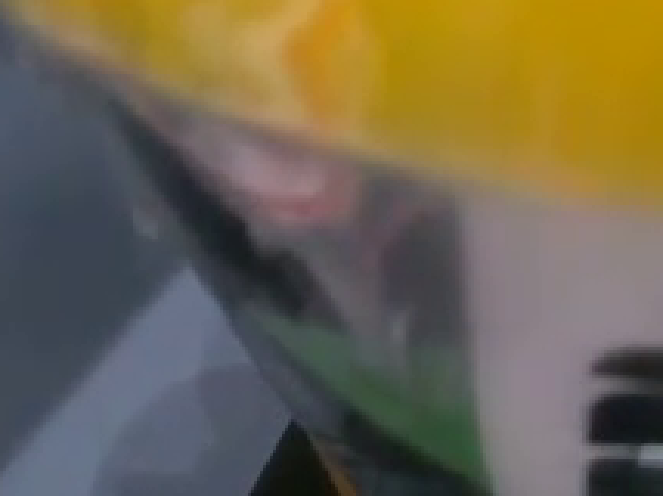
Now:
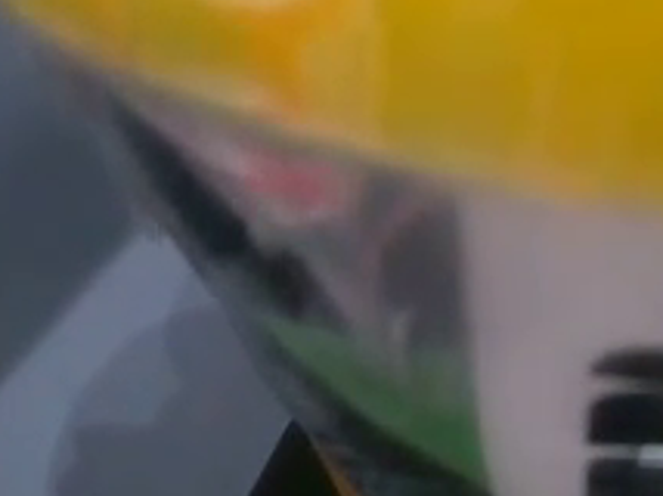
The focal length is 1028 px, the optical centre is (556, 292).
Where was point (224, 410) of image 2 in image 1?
[249, 456]
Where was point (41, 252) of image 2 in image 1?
[79, 310]
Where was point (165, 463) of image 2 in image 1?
out of view
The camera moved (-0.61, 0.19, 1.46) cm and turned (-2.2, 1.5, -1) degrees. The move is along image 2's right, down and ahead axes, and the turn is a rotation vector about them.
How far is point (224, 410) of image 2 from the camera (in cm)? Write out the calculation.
Match in image 1: (249, 456)
Lens distortion: small
With the camera's turn undone = (249, 456) rotated by (2.2, -1.5, 1) degrees = (219, 411)
Shift in x = 219 - 224 = -5 px, too small to triangulate
Depth by eye ~ 24.9 cm
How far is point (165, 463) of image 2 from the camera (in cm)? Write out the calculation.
Match in image 1: out of view, so can't triangulate
Depth by eye ~ 24.1 cm
